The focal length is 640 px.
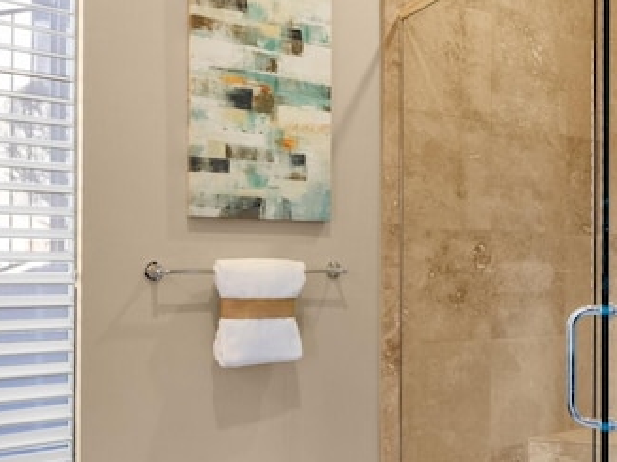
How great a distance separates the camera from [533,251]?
1.83 meters

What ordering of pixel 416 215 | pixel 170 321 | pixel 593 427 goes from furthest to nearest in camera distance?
pixel 416 215
pixel 170 321
pixel 593 427

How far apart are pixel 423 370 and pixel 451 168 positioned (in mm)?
663

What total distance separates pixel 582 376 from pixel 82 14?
1.59 m

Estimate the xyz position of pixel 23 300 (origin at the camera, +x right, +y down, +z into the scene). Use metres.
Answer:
(-0.71, 0.18, 1.64)

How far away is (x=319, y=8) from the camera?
2.02 m

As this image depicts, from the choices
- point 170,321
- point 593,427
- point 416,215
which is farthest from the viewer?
point 416,215

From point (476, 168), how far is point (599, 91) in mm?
492

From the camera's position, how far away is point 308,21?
78.9 inches

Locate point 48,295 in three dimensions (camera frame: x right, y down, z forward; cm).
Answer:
(-66, 17, 168)

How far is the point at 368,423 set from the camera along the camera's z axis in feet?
6.83

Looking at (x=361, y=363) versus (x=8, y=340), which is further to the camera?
(x=361, y=363)

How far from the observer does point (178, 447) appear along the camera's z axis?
1.79m

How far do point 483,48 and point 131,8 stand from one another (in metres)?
1.03

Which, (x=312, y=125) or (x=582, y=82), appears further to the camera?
(x=312, y=125)

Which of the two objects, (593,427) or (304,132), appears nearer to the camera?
(593,427)

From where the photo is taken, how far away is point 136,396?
1738 mm

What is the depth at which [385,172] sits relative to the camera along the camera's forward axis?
214cm

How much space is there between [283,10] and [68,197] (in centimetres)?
83

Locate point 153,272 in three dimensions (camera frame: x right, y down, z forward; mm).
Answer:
(-415, 114, 1761)

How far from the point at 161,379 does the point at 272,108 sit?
0.84 m

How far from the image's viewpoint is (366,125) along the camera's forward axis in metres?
2.12

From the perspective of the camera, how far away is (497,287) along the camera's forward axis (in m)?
1.93
